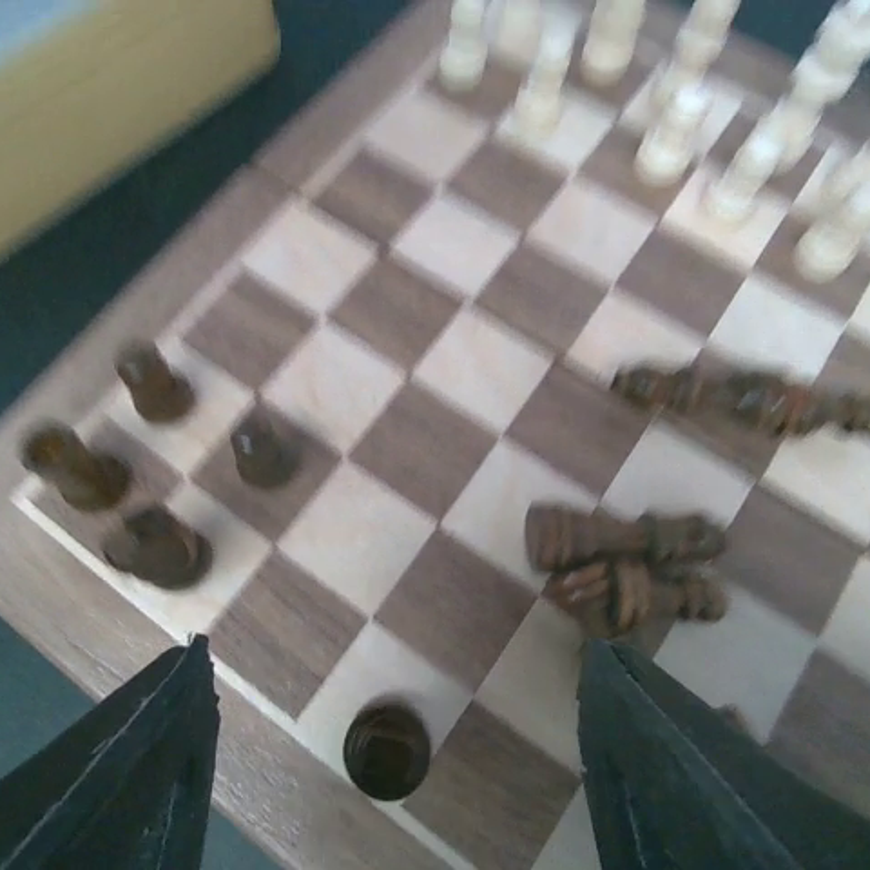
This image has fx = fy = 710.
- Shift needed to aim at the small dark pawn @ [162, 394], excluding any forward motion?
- 2.4 inches to the left; 0.1 inches up
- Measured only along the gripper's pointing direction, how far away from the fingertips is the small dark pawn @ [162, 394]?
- about 3.8 inches
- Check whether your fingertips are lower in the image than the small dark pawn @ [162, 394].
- yes
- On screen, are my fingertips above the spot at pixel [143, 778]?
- yes
